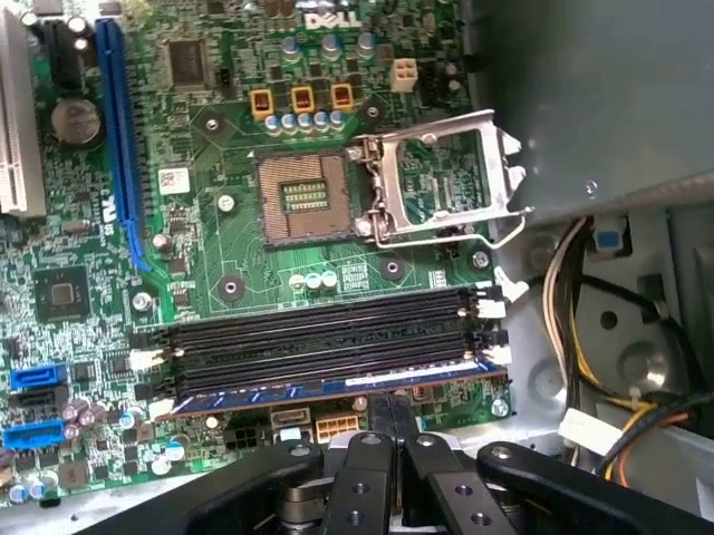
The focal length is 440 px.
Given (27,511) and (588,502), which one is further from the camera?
(27,511)

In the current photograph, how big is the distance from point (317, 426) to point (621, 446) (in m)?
0.127

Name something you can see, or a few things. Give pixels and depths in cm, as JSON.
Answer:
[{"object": "ram", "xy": [280, 392], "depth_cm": 18.4}, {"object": "CPU socket", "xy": [302, 200], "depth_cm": 20.4}]

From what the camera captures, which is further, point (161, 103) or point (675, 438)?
point (161, 103)

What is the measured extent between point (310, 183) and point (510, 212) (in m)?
0.093

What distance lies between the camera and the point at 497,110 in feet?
0.689

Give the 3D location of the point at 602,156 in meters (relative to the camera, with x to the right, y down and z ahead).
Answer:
(0.080, -0.038, 0.144)

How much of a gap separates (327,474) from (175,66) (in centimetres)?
18.6

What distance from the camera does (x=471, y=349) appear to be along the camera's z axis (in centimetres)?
20.2

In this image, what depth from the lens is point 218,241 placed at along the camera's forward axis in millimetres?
200

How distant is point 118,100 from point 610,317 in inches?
10.19

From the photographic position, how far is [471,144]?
21.5cm

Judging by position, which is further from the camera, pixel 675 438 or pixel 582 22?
pixel 675 438

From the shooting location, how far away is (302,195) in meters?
0.204

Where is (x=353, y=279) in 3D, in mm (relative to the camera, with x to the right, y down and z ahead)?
(-2, 3, 206)

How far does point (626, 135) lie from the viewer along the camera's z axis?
0.433ft

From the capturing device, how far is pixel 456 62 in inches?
8.44

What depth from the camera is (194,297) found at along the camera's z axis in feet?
0.648
